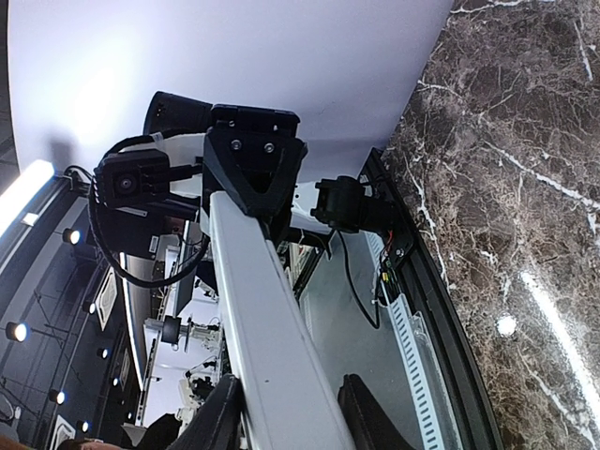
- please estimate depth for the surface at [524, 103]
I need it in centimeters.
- 30.2 centimeters
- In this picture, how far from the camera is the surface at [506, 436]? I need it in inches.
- 9.1 inches
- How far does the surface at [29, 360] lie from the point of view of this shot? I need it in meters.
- 2.790 meters
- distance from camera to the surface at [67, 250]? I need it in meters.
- 3.716 meters
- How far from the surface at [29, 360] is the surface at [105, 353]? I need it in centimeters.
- 157.9 centimeters
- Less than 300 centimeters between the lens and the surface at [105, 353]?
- no
